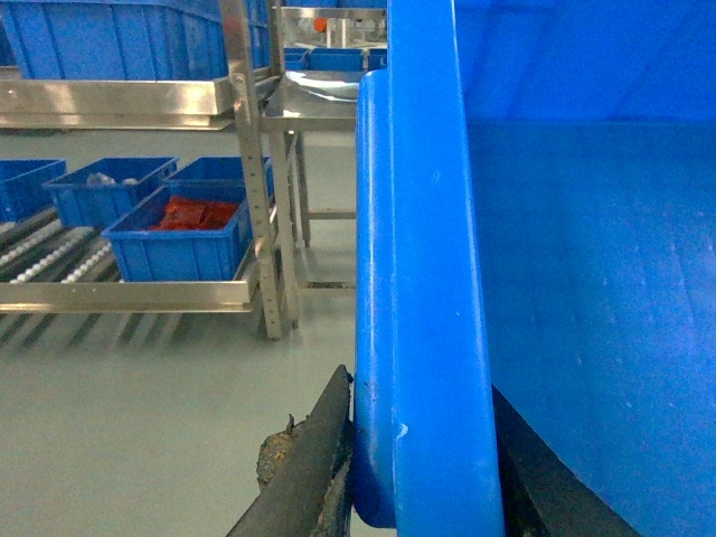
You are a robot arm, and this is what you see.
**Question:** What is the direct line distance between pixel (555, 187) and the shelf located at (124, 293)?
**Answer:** About 1317 millimeters.

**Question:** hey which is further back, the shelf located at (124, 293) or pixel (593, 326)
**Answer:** The shelf located at (124, 293) is farther.

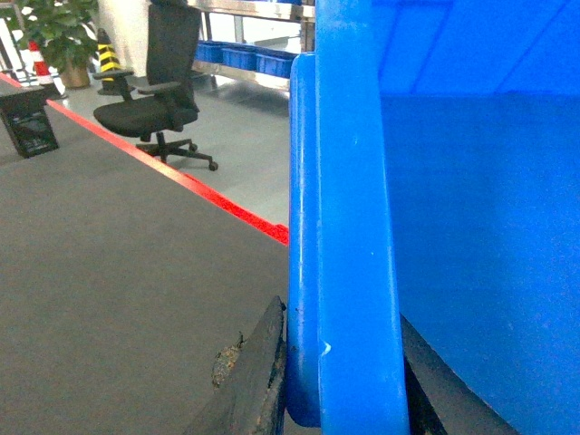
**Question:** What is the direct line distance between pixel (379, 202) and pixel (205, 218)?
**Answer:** About 607 millimeters.

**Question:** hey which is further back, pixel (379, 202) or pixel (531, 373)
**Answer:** Pixel (531, 373) is farther.

